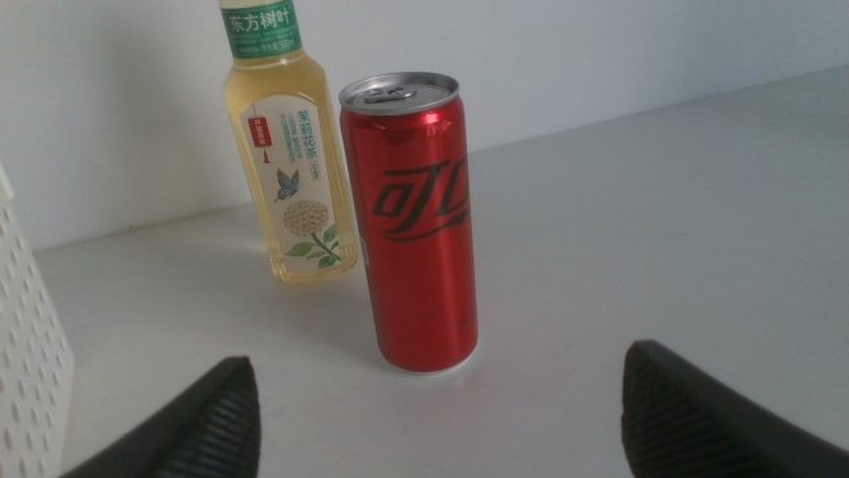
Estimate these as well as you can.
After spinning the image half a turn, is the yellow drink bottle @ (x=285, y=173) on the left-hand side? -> No.
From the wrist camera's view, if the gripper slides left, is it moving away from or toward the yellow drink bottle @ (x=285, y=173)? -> Toward.
